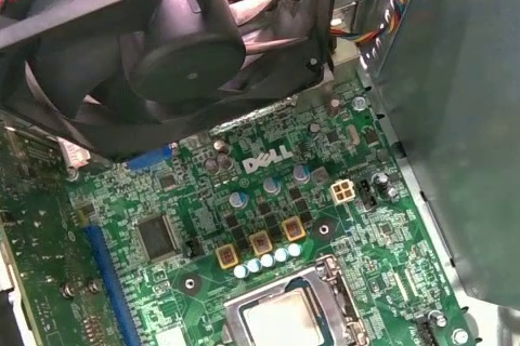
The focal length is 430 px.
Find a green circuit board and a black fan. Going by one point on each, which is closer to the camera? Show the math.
Green circuit board: pixel (230, 184), depth ≈ 22.8 cm
Black fan: pixel (171, 61), depth ≈ 12.2 cm
Depths: 12.2 < 22.8
Closer: black fan
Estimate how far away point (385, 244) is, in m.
0.224
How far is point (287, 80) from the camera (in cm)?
17.1
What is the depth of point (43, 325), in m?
0.155
